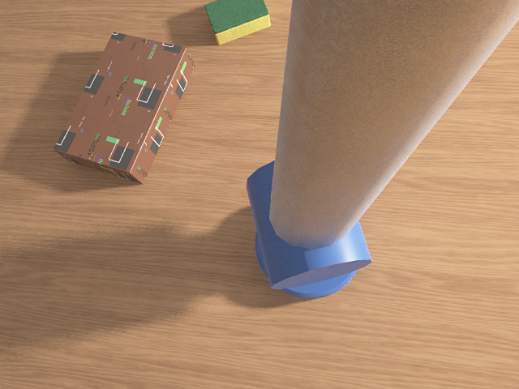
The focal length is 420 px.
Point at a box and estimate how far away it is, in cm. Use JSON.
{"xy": [126, 107], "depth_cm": 63.0}
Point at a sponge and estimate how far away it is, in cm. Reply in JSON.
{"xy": [237, 18], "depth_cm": 67.2}
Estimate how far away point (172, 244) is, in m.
0.605
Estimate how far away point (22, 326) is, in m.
0.597
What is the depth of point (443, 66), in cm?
14.2
